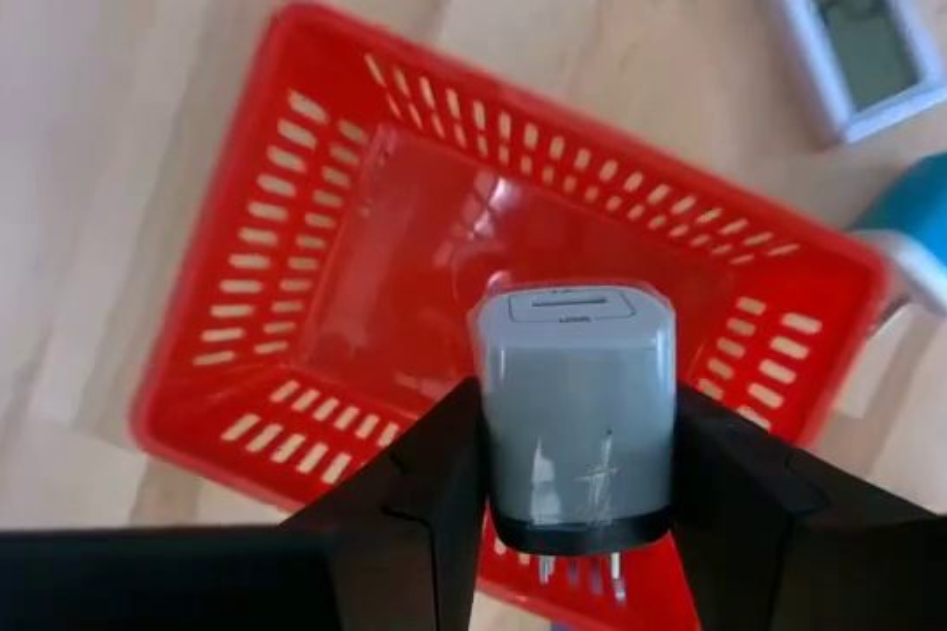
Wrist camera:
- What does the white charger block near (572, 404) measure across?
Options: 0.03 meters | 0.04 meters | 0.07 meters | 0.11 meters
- 0.03 meters
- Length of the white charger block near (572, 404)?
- 0.04 meters
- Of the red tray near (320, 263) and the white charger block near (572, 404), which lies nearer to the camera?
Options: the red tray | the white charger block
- the white charger block
